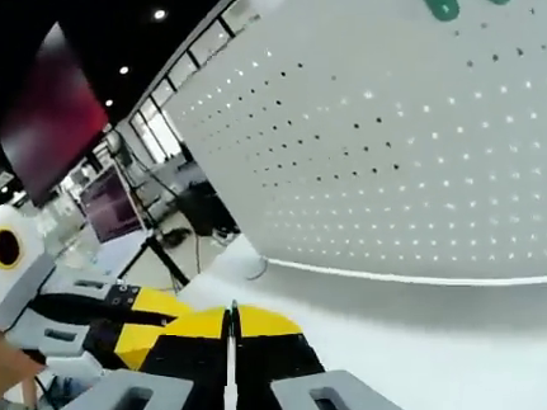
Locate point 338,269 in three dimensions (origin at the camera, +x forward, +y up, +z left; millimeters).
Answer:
(428, -107, -109)

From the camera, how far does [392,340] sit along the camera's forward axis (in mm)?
274

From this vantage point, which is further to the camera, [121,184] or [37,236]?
[121,184]

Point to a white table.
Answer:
(481, 363)

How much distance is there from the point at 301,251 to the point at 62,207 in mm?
6086

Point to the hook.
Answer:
(234, 312)

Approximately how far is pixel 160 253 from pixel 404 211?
830 mm

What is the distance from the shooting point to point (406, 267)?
12.82 inches

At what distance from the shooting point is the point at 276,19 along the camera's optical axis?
0.708ft

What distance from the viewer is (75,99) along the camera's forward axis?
0.491m

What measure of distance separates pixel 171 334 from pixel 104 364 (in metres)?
0.080

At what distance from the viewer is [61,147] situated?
0.570 m

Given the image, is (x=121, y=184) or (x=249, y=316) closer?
(x=249, y=316)

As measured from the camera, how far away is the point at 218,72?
30.4 cm

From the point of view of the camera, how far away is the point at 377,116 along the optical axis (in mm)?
229

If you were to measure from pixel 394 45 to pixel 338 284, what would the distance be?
1.122 feet

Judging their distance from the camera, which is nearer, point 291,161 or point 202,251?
point 291,161

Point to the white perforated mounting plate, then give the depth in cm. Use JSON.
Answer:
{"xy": [430, 147], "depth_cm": 21.5}

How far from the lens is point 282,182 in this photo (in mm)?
373

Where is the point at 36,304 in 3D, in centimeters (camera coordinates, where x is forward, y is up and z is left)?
(11.8, -7.3, 15.4)
